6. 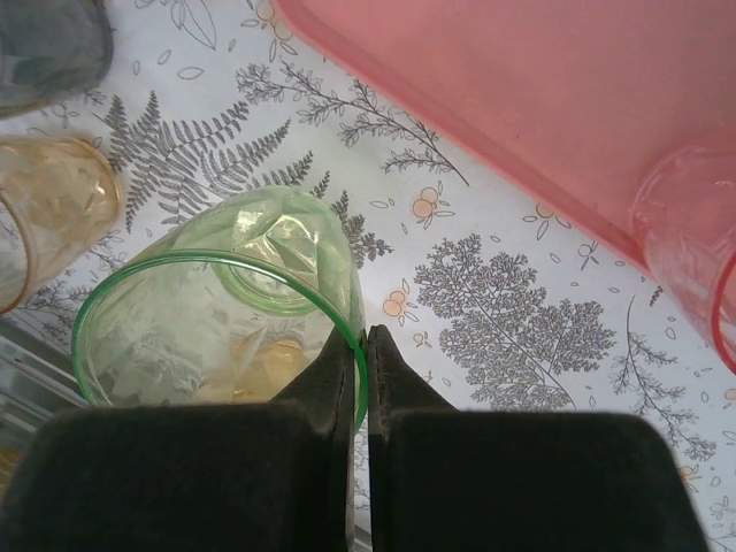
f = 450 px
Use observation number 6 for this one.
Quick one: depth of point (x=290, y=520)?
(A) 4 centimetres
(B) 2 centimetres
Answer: (A) 4 centimetres
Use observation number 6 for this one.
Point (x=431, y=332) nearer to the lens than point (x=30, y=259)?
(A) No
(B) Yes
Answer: (A) No
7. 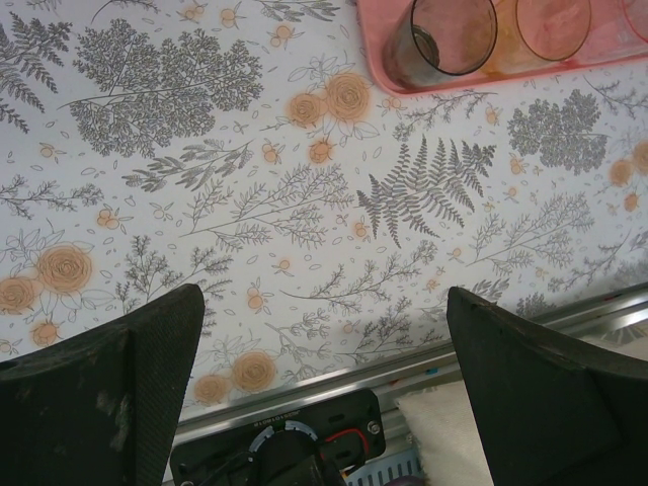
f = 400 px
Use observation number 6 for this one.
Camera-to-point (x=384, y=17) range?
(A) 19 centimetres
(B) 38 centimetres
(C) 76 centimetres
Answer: (A) 19 centimetres
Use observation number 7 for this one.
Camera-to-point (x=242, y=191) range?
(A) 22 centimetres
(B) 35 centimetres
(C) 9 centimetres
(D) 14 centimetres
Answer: (B) 35 centimetres
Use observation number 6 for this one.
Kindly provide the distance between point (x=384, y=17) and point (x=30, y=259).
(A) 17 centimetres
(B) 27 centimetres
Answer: (A) 17 centimetres
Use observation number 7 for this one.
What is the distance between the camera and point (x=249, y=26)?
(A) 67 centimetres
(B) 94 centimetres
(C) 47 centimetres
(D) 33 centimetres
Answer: (D) 33 centimetres
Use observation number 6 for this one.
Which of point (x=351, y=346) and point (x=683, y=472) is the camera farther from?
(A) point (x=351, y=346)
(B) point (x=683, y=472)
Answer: (B) point (x=683, y=472)
